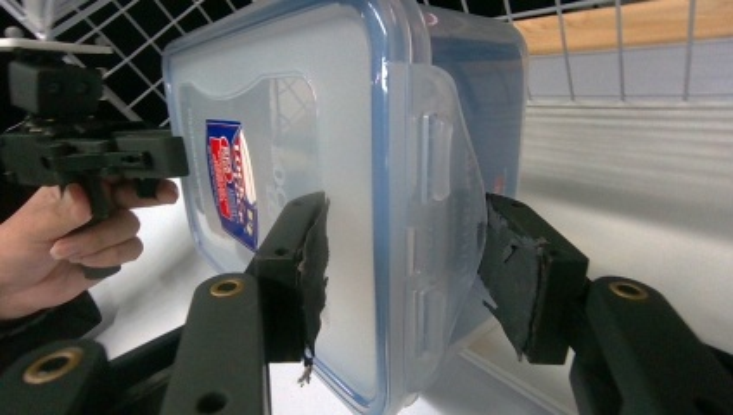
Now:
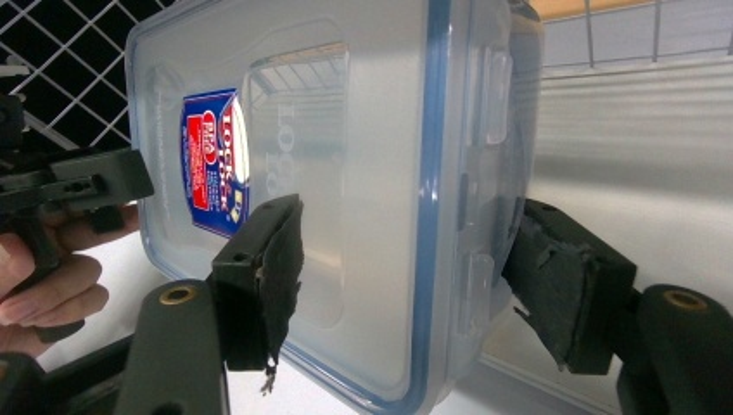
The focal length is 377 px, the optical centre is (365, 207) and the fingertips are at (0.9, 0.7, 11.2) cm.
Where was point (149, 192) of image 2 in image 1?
[184, 173]
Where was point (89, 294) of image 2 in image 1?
[126, 245]
